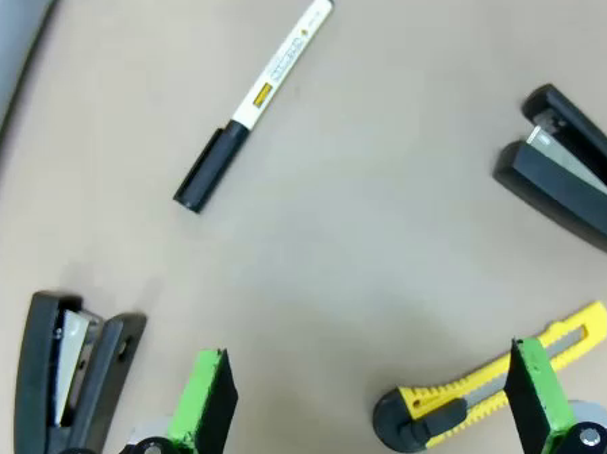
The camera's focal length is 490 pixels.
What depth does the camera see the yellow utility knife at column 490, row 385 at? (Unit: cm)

Approximately 24.5 cm.

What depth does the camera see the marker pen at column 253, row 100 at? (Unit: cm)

Approximately 24.8 cm.

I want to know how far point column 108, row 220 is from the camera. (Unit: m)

Approximately 0.247 m.

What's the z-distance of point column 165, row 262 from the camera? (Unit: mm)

Approximately 246 mm.

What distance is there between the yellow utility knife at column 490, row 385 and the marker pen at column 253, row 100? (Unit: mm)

Approximately 197 mm.

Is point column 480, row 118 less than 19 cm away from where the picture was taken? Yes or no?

No.

